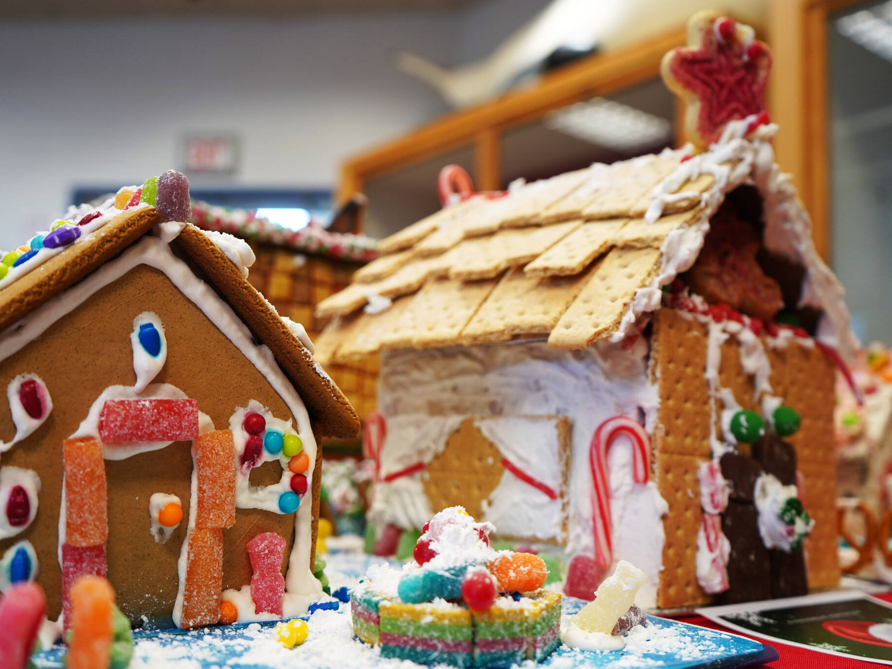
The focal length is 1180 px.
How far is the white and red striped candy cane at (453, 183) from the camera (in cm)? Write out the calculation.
Opposite edges: (448, 165), (459, 201)
True size ~ 2.5 cm
Size in the image = sqrt((459 - 448)**2 + (201 - 165)**2) = 38 px
Depth = focal length * true size / size in the image = 1180 * 2.5 / 38 = 77.6 cm
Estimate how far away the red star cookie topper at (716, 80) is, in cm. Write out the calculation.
Opposite edges: (703, 12), (703, 149)
True size ~ 6.8 cm
Size in the image = 149 - 12 = 137 px
Depth = focal length * true size / size in the image = 1180 * 6.8 / 137 = 58.6 cm
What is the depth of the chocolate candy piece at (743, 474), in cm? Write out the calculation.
Opposite edges: (740, 453), (740, 500)
True size ~ 2.2 cm
Size in the image = 500 - 453 = 47 px
Depth = focal length * true size / size in the image = 1180 * 2.2 / 47 = 55.2 cm
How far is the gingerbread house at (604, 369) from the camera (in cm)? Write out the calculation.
Opposite edges: (701, 14), (697, 604)
True size ~ 28.5 cm
Size in the image = sqrt((701 - 697)**2 + (604 - 14)**2) = 590 px
Depth = focal length * true size / size in the image = 1180 * 28.5 / 590 = 57.0 cm
